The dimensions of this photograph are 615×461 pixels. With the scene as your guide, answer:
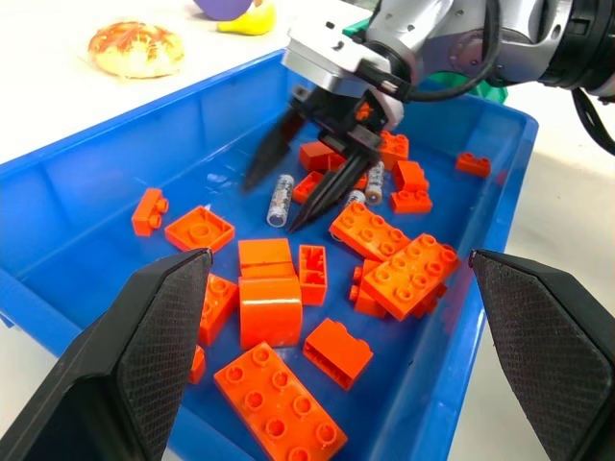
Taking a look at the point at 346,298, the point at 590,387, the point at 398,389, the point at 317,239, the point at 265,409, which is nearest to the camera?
the point at 590,387

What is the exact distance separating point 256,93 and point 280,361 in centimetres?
23.9

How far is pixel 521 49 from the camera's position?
23.3 cm

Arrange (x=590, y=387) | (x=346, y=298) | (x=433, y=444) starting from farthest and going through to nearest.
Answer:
(x=346, y=298)
(x=433, y=444)
(x=590, y=387)

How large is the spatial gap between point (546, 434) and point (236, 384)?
0.435 ft

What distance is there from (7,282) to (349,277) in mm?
173

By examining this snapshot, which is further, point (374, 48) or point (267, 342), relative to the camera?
point (374, 48)

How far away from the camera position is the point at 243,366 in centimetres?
17.9

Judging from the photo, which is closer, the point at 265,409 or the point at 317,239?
the point at 265,409

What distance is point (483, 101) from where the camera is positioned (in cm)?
33.0

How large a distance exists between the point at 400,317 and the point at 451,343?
0.054 meters

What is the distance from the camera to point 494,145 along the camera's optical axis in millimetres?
341

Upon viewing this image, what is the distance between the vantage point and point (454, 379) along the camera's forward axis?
0.137m

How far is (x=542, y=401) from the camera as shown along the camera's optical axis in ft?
0.234

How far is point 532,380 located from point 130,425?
0.074 metres

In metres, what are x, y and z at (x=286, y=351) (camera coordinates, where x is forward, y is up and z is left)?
(0.199, -0.061, 0.012)

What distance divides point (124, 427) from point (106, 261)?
191mm

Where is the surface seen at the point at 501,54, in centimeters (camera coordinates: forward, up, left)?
(23.7, 11.6, -12.1)

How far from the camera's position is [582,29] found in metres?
0.225

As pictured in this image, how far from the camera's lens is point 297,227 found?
10.31 inches

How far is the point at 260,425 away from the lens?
162 millimetres

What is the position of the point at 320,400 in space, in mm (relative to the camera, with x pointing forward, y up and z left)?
(183, -80, -5)

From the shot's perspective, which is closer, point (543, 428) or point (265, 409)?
point (543, 428)
